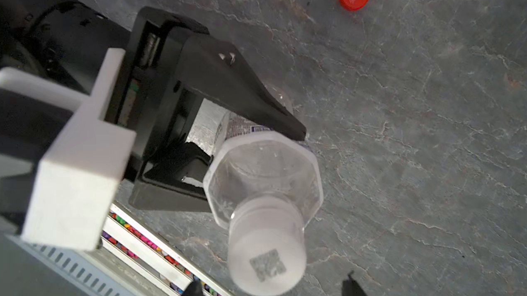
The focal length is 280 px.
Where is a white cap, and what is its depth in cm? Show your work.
Pixel: (267, 256)
Edge pixels: (228, 245), (304, 245)
Size in pixels = 304 − 228 = 76 px
Real size ≈ 2.8 cm
Depth = focal length × real size / size in pixels = 280 × 2.8 / 76 = 10.3 cm
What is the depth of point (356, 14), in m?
0.281
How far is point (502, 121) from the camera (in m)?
0.305
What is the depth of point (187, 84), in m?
0.145
